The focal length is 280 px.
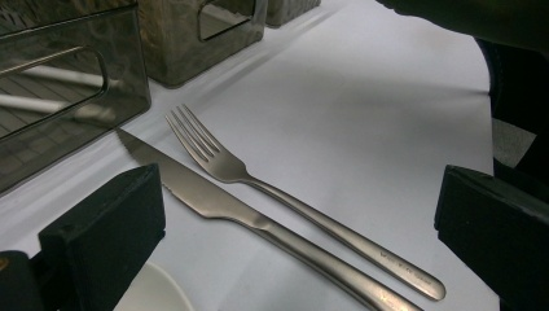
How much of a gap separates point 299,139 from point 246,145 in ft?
0.14

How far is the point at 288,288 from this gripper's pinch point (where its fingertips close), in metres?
0.07

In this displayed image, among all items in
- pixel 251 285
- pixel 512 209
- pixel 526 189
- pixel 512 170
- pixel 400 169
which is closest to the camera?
pixel 512 209

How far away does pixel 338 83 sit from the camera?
0.29 meters

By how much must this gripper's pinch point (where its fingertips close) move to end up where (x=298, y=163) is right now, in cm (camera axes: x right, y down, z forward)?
(0.8, -0.1, 9.2)

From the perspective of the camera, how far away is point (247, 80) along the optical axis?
0.27 metres

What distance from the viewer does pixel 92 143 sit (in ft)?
0.61

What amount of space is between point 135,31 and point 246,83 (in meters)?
0.11

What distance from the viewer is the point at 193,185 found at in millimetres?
174

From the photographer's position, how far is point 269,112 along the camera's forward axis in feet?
0.79

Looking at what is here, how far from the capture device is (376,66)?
0.33 m

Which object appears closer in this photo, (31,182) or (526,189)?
(31,182)

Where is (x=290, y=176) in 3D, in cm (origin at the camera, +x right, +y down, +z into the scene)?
(1.1, 1.5, 19.6)

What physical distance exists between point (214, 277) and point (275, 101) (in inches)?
6.26

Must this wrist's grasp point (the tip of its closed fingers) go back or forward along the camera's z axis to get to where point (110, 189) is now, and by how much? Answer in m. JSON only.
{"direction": "back", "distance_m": 0.042}

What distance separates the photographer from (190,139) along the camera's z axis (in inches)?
7.78

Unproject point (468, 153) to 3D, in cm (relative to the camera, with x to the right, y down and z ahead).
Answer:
(17.1, -0.2, 24.7)

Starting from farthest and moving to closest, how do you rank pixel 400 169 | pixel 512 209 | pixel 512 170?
pixel 512 170
pixel 400 169
pixel 512 209

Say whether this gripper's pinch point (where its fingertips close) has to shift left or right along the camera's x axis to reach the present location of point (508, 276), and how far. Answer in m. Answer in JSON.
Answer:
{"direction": "right", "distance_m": 0.044}

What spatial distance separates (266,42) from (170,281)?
27.6cm

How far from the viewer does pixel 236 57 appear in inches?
11.53

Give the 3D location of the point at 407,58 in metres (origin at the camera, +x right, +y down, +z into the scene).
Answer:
(0.170, -0.124, 0.358)

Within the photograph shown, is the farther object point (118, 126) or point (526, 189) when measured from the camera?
point (526, 189)

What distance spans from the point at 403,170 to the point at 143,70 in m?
0.21

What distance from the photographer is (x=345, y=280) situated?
14.8cm

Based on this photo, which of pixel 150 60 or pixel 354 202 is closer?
pixel 354 202

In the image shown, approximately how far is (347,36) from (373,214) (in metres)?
0.28
